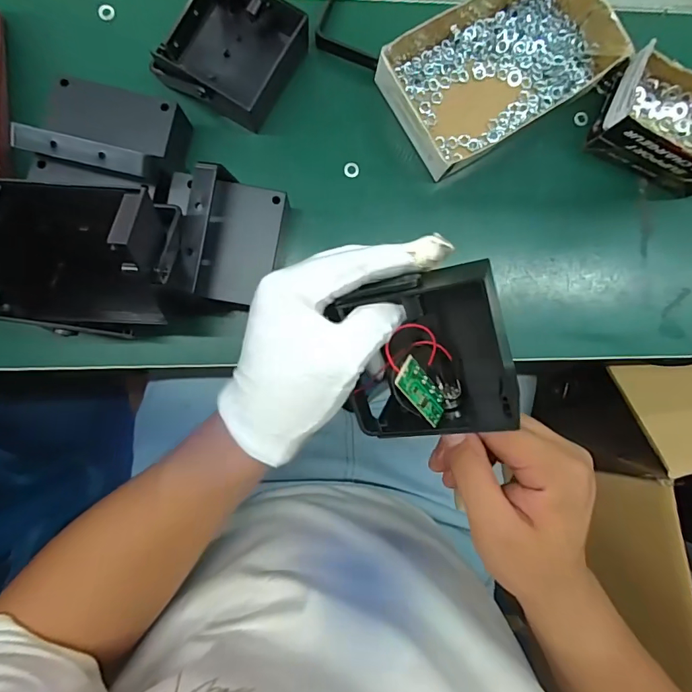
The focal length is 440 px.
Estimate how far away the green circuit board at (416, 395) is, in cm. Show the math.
Opposite edges: (400, 367), (442, 416)
Real size ≈ 3.5 cm
Size in the image = √((442 - 400)² + (416 - 367)²) = 65 px
Depth = focal length × real size / size in the image = 440 × 3.5 / 65 = 23.7 cm
